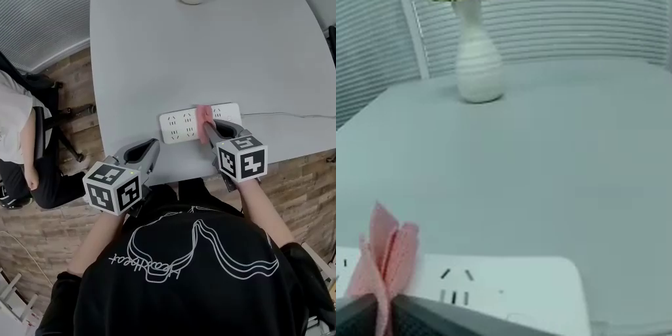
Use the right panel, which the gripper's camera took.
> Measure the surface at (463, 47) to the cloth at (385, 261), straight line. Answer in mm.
431 mm
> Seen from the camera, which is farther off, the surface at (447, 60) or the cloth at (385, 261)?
the surface at (447, 60)
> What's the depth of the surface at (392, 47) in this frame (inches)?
28.8 in
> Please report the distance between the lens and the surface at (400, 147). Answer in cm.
31.0 cm
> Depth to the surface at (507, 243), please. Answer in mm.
170 mm
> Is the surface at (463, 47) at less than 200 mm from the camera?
no
